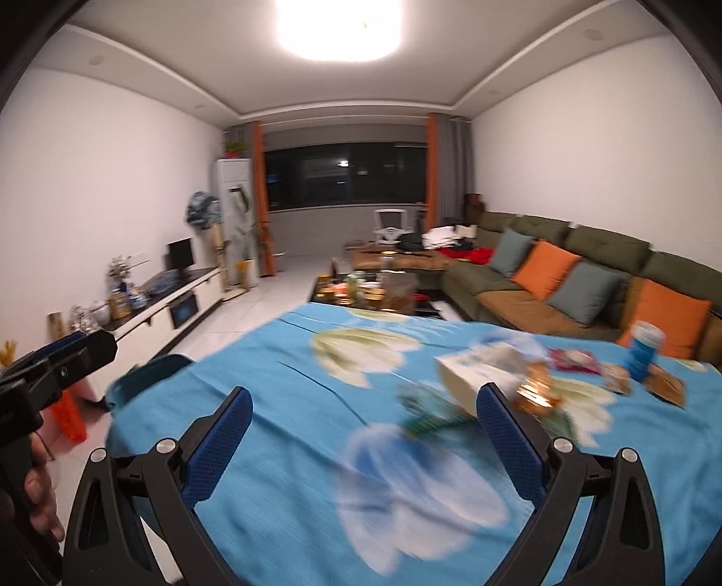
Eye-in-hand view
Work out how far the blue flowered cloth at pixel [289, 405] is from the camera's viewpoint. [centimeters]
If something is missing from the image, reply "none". 28.4 centimetres
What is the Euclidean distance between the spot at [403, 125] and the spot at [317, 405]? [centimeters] 521.3 centimetres
